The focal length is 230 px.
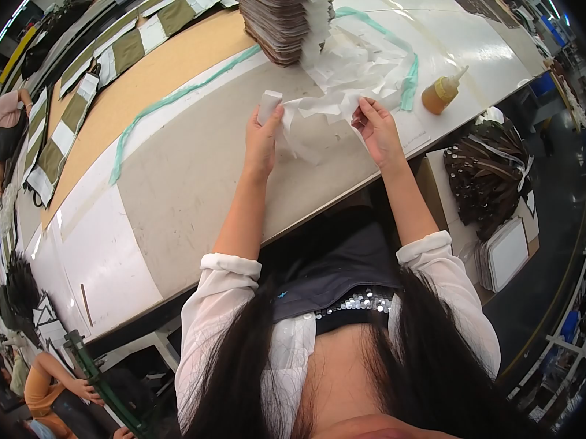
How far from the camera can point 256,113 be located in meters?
0.35

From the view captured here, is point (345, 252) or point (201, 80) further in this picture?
point (345, 252)

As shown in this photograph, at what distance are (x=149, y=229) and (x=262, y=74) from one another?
1.447 ft

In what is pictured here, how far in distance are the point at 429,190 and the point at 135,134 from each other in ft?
2.48

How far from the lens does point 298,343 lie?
23.1 cm

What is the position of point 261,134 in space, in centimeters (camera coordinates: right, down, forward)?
(-5.2, -14.0, 35.0)

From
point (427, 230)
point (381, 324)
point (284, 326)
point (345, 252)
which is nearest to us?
point (381, 324)

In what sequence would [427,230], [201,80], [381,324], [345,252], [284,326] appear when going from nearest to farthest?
[381,324] → [284,326] → [427,230] → [201,80] → [345,252]

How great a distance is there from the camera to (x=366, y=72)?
0.41 metres

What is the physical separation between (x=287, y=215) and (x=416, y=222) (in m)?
0.24

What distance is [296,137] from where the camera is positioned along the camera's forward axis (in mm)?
437

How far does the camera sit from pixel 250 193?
36.3 centimetres

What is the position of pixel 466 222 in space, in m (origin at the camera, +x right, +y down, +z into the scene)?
(0.431, 0.007, 0.437)

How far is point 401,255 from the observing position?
39.8 cm

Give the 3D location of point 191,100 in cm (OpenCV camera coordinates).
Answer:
(-24.0, -28.6, 44.3)

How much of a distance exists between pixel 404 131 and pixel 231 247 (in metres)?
0.44

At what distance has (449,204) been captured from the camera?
1.467 feet

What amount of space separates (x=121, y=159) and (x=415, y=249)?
2.297ft

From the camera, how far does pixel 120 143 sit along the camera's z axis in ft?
1.43

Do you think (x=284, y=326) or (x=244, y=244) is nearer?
(x=284, y=326)

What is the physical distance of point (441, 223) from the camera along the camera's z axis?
464 millimetres

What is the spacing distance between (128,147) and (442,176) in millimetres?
787

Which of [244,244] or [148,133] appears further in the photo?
[148,133]
